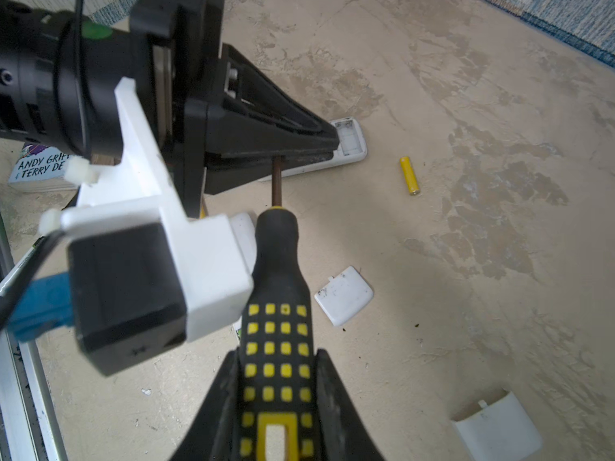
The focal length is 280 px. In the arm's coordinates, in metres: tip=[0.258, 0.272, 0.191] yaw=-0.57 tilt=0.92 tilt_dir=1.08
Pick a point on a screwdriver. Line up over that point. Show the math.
Screwdriver: at (276, 392)
Going straight down, the gripper lands at: (273, 371)
Error right in the image ≈ 0.003 m
Error up in the image ≈ -0.004 m
Image right, in the arm's axes = (cos(yaw), sin(yaw)) = (cos(-0.57), sin(-0.57)) = (0.842, -0.540)
Image up, in the arm's axes = (-sin(yaw), cos(yaw)) = (0.540, 0.842)
Move = error right · image right + error up · image up = 0.003 · (0.842, -0.540) + (-0.004) · (0.540, 0.842) = (0.000, -0.005) m
Goal = tip + move = (0.258, 0.272) + (0.000, -0.005) = (0.258, 0.267) m
Length of the move = √(0.000² + (-0.005)²) = 0.005 m
Already lined up (within 0.02 m)? 0.005 < 0.02, so yes
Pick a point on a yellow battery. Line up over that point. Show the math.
Yellow battery: at (408, 172)
Going straight down, the gripper lands at: (273, 371)
Error right in the image ≈ 0.133 m
Error up in the image ≈ 0.173 m
Image right, in the arm's axes = (cos(yaw), sin(yaw)) = (cos(-0.57), sin(-0.57)) = (0.842, -0.540)
Image up, in the arm's axes = (-sin(yaw), cos(yaw)) = (0.540, 0.842)
Move = error right · image right + error up · image up = 0.133 · (0.842, -0.540) + 0.173 · (0.540, 0.842) = (0.205, 0.074) m
Goal = tip + move = (0.258, 0.272) + (0.205, 0.074) = (0.463, 0.346) m
Length of the move = √(0.205² + 0.074²) = 0.218 m
Already lined up (within 0.02 m)? 0.218 ≥ 0.02, so no
